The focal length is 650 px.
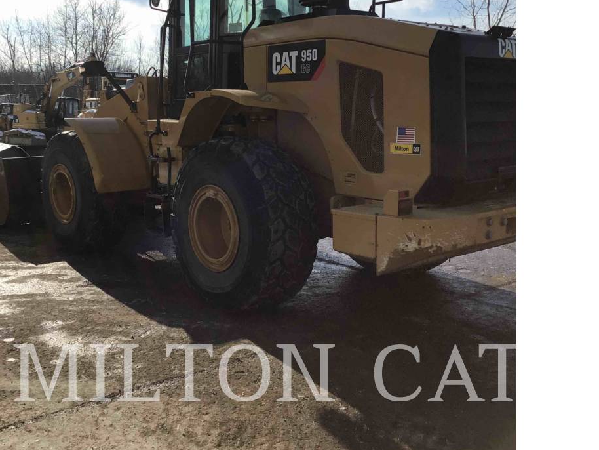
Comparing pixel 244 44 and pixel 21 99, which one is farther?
pixel 21 99

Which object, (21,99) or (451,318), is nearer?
(451,318)

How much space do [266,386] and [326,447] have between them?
2.12 feet

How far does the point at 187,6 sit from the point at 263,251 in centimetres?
268

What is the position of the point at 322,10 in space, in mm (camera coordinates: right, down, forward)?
(165, -1550, 4642)

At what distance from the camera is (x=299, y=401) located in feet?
10.8

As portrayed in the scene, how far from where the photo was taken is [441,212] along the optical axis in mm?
3931

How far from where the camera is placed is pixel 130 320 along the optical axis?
440cm

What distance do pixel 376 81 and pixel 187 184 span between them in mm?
1595

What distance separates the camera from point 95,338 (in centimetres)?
404

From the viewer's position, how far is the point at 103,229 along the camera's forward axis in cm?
635

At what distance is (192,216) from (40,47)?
18.8 metres

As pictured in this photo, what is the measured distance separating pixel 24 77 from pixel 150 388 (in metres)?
24.8

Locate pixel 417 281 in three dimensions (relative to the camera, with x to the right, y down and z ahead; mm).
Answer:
(1013, 487, 5742)

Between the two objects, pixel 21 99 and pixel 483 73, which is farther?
pixel 21 99

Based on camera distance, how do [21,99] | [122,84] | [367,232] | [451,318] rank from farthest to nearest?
[21,99]
[122,84]
[451,318]
[367,232]

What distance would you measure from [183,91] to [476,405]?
149 inches

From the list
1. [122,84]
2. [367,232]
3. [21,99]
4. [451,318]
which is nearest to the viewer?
[367,232]

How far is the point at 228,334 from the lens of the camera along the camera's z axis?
4188mm

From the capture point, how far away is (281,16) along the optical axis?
210 inches

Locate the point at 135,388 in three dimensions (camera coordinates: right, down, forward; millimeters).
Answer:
(-849, 842, 3350)

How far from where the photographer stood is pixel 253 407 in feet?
10.5

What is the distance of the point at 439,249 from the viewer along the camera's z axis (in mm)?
3797
